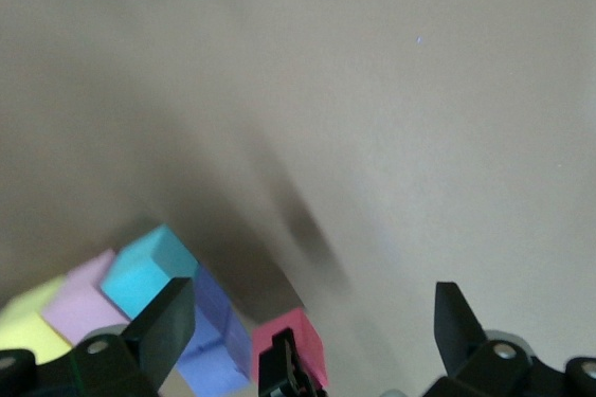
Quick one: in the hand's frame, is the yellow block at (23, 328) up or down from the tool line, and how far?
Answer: Down 13.0cm
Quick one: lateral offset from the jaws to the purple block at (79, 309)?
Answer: Left 23.8cm
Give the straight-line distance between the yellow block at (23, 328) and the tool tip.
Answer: Around 38.4cm
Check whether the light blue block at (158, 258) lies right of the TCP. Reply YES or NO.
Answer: NO
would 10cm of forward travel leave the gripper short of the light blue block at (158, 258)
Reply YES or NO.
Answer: YES
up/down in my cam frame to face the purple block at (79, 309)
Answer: Down
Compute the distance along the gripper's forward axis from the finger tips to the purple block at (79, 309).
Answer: Around 21.3cm
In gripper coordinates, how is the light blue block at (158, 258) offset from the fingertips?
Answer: Left 16.4cm, down 6.3cm, forward 21.9cm
